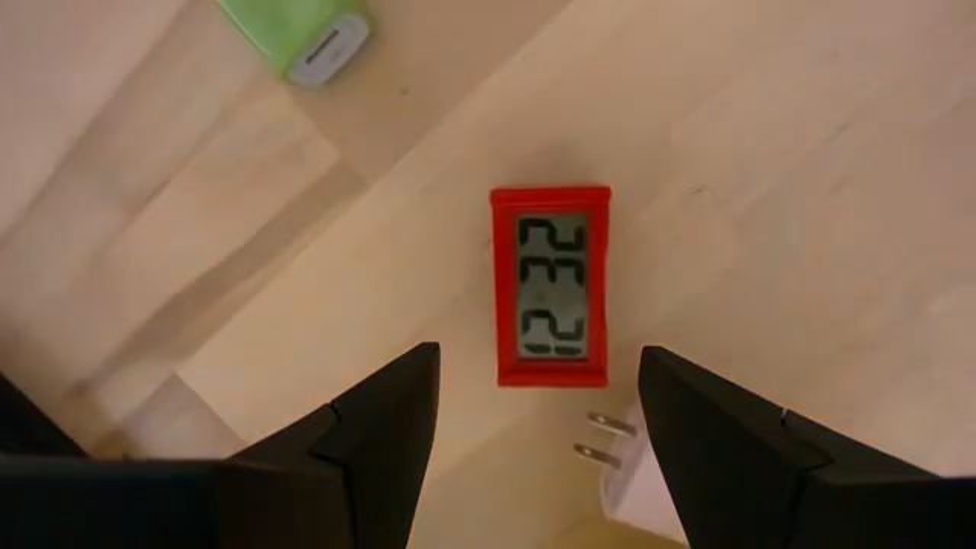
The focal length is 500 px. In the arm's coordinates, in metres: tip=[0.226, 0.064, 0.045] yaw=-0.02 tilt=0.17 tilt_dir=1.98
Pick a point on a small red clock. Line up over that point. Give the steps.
Small red clock: at (551, 285)
Where the gripper would land: (536, 313)
Gap right in the picture ≈ 0.004 m
Gap up in the picture ≈ 0.008 m
Picture right, in the arm's axes = (cos(yaw), sin(yaw)) = (cos(-0.02), sin(-0.02)) = (1.000, -0.020)
Picture up, in the arm's axes = (-sin(yaw), cos(yaw)) = (0.020, 1.000)
Move = gap right × picture right + gap up × picture up = 0.004 × (1.000, -0.020) + 0.008 × (0.020, 1.000) = (0.004, 0.008) m
Goal = tip + move = (0.226, 0.064) + (0.004, 0.008) = (0.230, 0.072) m
Distance to move = √(0.004² + 0.008²) = 0.009 m
Already lined up (within 0.02 m)? 0.009 < 0.02, so yes
